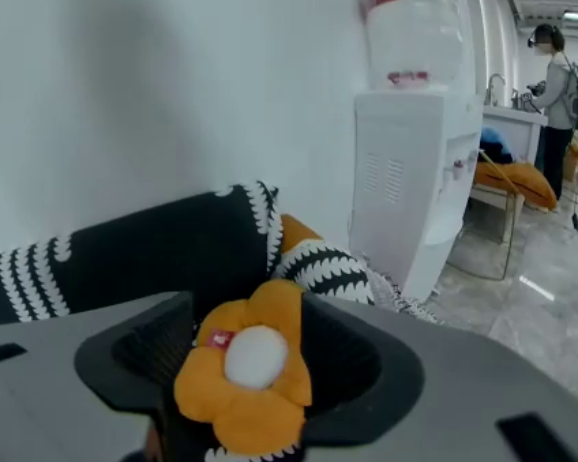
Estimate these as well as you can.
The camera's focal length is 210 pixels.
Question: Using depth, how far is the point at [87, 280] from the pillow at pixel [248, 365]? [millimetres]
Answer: 384 mm

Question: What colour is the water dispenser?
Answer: White

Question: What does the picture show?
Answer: A gripper is in front of a flower-shaped cushion and a patterned dark fabric, with a water dispenser and a person standing at a counter in the background.

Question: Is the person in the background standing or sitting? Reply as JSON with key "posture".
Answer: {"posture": "standing"}

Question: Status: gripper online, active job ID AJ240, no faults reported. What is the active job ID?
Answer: The active job ID is AJ240.

